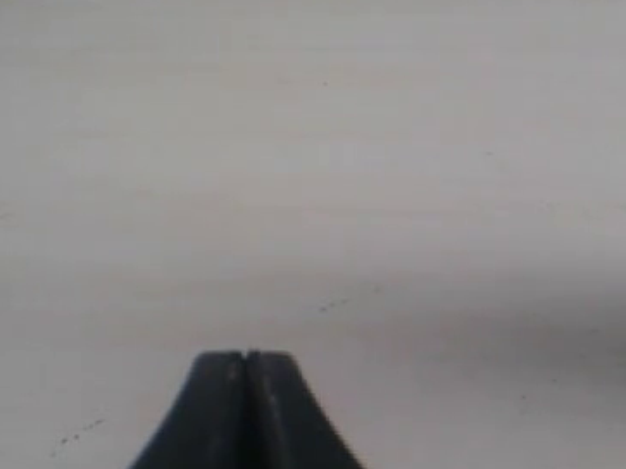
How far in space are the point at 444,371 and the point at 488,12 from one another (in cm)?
35.1

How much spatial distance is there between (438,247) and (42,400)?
0.646ft

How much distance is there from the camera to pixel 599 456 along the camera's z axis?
1.072 ft

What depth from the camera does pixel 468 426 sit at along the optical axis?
1.104ft

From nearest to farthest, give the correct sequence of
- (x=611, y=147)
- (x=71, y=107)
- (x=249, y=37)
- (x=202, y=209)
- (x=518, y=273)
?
(x=518, y=273) → (x=202, y=209) → (x=611, y=147) → (x=71, y=107) → (x=249, y=37)

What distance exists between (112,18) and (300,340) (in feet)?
1.208

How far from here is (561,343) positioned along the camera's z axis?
370mm

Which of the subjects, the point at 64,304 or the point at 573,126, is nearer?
the point at 64,304

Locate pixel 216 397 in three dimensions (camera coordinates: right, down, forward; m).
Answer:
(-0.011, 0.019, 0.100)

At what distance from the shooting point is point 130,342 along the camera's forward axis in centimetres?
37.0

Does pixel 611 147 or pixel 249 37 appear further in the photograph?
pixel 249 37

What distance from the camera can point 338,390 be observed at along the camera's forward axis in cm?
35.0

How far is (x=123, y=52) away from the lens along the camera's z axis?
0.587 meters

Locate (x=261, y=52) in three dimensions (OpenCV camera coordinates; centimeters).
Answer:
(-3.6, -12.7, 58.5)

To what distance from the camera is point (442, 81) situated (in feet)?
1.790

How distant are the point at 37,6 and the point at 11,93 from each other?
143mm

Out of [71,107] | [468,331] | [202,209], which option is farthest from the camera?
[71,107]

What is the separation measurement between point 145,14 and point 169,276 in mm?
307

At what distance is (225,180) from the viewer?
0.464 meters

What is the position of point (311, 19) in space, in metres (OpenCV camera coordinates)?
(-0.001, -0.159, 0.623)

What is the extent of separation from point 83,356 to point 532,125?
0.952 feet

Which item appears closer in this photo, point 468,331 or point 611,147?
point 468,331

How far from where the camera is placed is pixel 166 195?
17.86 inches
